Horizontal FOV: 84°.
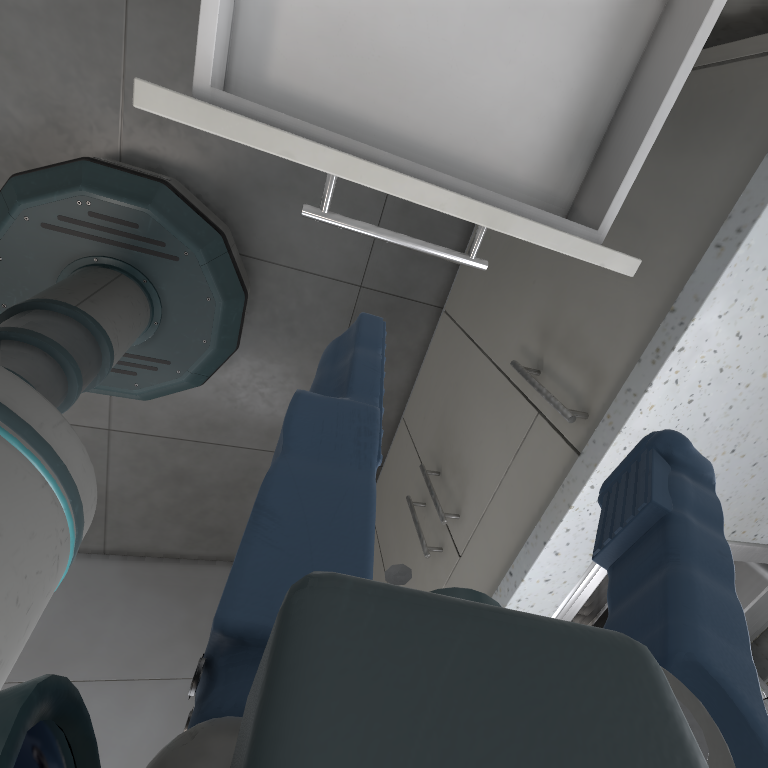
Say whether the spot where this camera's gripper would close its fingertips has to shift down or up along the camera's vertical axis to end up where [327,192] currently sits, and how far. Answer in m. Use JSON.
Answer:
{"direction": "up", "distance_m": 0.168}

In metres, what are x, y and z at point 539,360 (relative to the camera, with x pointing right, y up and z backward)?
(0.252, 0.038, -0.683)

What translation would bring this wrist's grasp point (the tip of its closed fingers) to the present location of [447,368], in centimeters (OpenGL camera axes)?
(15.4, 2.8, -84.9)

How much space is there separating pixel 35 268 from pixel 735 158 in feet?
3.691

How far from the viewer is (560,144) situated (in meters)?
0.437

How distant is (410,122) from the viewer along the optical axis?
403 mm

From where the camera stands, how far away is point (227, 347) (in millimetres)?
1010

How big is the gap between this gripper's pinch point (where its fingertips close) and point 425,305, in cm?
111.2

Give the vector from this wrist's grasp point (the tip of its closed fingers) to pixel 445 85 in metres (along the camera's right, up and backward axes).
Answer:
(0.061, 0.270, -0.243)

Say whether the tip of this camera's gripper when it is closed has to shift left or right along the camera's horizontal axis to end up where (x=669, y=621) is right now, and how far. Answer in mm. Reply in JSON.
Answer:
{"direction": "right", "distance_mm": 58}

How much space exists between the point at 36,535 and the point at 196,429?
98.3cm

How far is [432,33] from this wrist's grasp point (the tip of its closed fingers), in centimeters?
37.8

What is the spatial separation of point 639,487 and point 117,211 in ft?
3.199

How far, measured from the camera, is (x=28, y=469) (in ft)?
1.165

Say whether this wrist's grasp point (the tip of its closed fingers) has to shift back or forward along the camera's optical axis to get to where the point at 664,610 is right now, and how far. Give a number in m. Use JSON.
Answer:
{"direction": "back", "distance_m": 0.066}

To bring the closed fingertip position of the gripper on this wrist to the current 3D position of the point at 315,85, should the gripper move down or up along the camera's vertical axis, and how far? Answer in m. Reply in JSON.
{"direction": "up", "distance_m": 0.257}

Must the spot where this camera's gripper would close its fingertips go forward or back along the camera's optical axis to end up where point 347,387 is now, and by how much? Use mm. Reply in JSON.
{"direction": "back", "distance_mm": 47}

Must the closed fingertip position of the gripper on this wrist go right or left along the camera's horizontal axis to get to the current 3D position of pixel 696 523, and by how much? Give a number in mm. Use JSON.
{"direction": "right", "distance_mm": 81}

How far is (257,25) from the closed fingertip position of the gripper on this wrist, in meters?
0.365

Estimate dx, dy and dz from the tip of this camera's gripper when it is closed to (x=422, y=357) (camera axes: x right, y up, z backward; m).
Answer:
(0.123, 0.074, -1.163)
